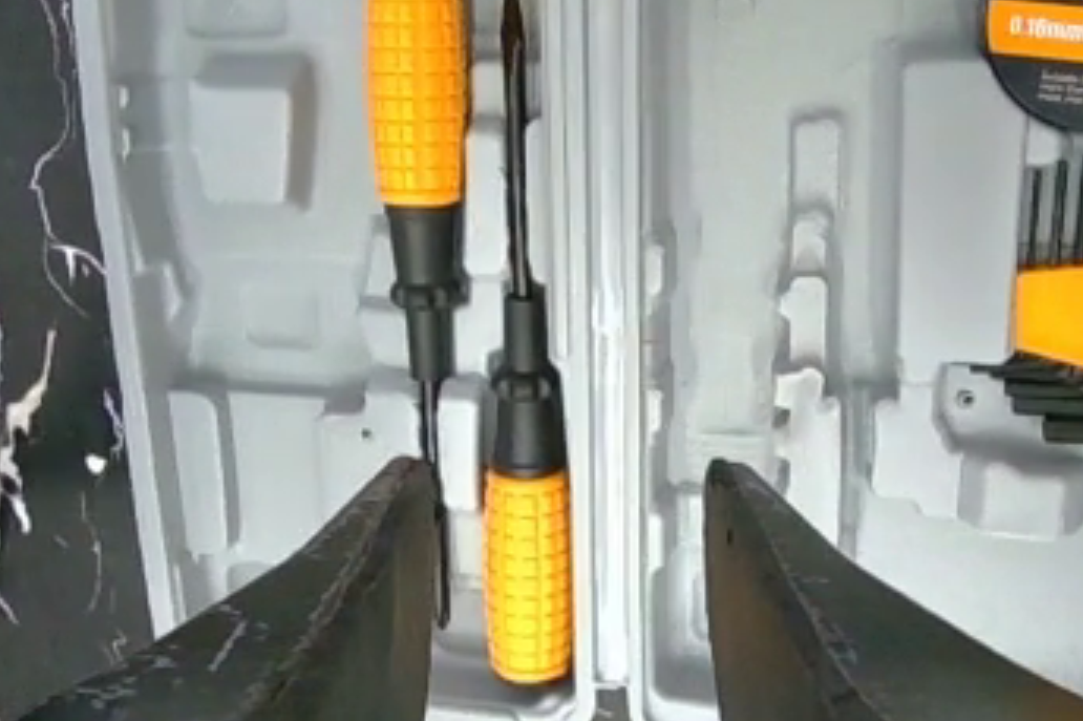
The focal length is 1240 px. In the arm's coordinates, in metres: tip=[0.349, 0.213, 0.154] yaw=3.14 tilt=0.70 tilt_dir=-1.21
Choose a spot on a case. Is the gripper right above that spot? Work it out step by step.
Case: pixel (782, 152)
Going straight down, the gripper lands at: (753, 300)
Offset right in the image ≈ 0.006 m
Offset up in the image ≈ 0.032 m
Image right, in the arm's axes = (cos(yaw), sin(yaw)) = (cos(3.14), sin(3.14)) = (-1.000, 0.002)
Image up, in the arm's axes = (-sin(yaw), cos(yaw)) = (-0.002, -1.000)
Move = offset right · image right + offset up · image up = 0.006 · (-1.000, 0.002) + 0.032 · (-0.002, -1.000) = (-0.006, -0.032) m
Goal = tip + move = (0.349, 0.213) + (-0.006, -0.032) = (0.343, 0.181) m
Distance to move = √((-0.006)² + (-0.032)²) = 0.033 m
Lined up (within 0.02 m)? 0.033 ≥ 0.02, so no
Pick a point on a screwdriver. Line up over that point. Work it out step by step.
Screwdriver: pixel (420, 61)
Going straight down, the gripper lands at: (753, 300)
Offset right in the image ≈ -0.068 m
Offset up in the image ≈ 0.052 m
Image right, in the arm's axes = (cos(yaw), sin(yaw)) = (cos(3.14), sin(3.14)) = (-1.000, 0.002)
Image up, in the arm's axes = (-sin(yaw), cos(yaw)) = (-0.002, -1.000)
Move = offset right · image right + offset up · image up = -0.068 · (-1.000, 0.002) + 0.052 · (-0.002, -1.000) = (0.068, -0.052) m
Goal = tip + move = (0.349, 0.213) + (0.068, -0.052) = (0.417, 0.161) m
Distance to move = √(0.068² + (-0.052)²) = 0.086 m
Lined up before the move (within 0.02 m)? 0.086 ≥ 0.02, so no
